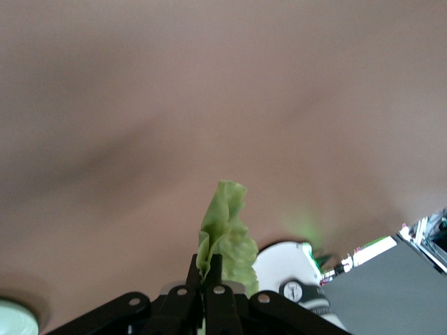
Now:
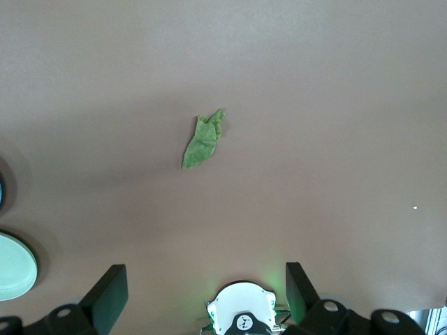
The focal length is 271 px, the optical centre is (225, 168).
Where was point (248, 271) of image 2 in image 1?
[277, 232]
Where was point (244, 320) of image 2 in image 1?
[292, 289]
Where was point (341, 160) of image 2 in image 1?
[369, 76]
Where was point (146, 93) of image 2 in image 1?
[74, 58]
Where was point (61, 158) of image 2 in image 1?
out of view
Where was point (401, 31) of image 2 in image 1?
out of view
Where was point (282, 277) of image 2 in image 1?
[313, 225]
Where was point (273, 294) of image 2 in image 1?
[308, 244]
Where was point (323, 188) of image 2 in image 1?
[349, 118]
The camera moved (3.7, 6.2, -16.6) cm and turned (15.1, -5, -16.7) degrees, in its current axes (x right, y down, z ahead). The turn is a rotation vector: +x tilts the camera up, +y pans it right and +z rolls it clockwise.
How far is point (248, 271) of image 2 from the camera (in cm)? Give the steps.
Match in image 1: (277, 232)
Lens distortion: small
With the camera's turn undone = (277, 232) rotated by (-15.1, 5, 16.7) degrees = (274, 334)
Shift in y = 334 - 271 = 63 px
Pixels from centre = 334 - 168 = 166 px
Depth = (focal length * move down - pixels from centre * move ahead) / shift = (271 * 6.2 - 166 * (-16.6)) / 63 = (1680.2 - (-2755.6)) / 63 = 4435.8 / 63 = 70.4 cm
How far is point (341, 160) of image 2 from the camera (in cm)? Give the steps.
Match in image 1: (369, 76)
Lens distortion: small
With the camera's turn undone = (369, 76) rotated by (-15.1, 5, 16.7) degrees = (406, 196)
Shift in x = 406 - 341 = 65 px
Pixels from centre = 406 - 225 = 181 px
Depth = (focal length * move right - pixels from centre * move ahead) / shift = (271 * 3.7 - 181 * (-16.6)) / 65 = (1002.7 - (-3004.6)) / 65 = 4007.3 / 65 = 61.7 cm
